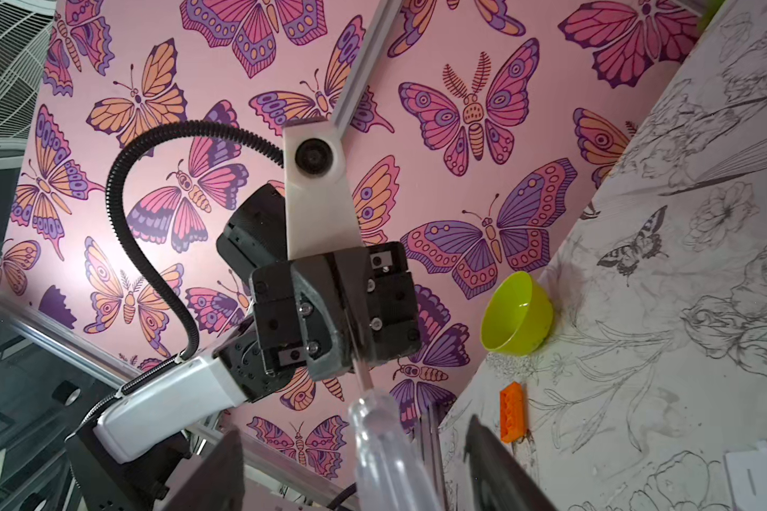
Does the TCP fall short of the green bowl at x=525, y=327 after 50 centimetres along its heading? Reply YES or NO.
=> NO
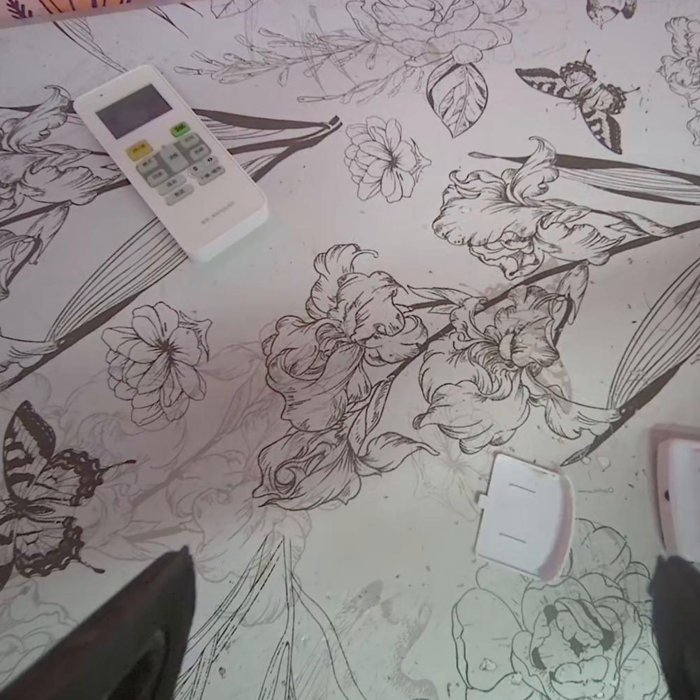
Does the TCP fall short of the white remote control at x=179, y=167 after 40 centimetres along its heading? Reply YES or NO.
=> NO
